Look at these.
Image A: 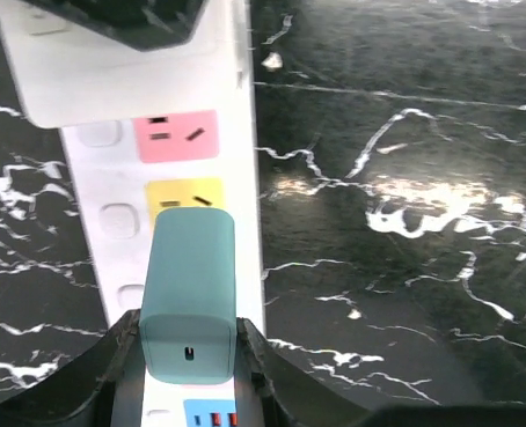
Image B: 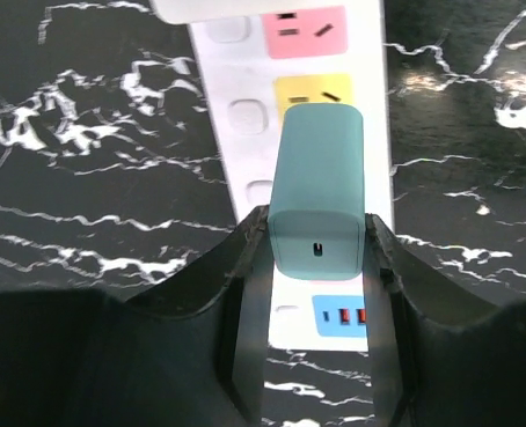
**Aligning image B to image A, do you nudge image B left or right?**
left

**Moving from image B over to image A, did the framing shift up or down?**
up

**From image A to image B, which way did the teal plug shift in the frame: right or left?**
right

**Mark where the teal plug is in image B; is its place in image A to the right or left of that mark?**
left

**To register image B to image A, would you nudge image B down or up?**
down

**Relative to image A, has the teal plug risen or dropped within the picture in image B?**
risen

